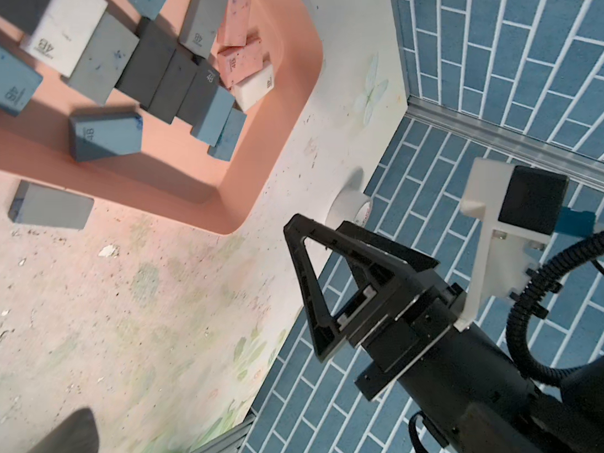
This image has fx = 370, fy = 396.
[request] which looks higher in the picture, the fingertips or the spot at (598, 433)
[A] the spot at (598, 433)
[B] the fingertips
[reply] [B] the fingertips
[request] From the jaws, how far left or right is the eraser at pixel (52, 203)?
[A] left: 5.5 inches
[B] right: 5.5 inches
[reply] [A] left: 5.5 inches
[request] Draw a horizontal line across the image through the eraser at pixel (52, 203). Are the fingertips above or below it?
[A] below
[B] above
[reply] [A] below
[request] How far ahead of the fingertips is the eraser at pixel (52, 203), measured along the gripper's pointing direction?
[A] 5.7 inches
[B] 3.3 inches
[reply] [A] 5.7 inches
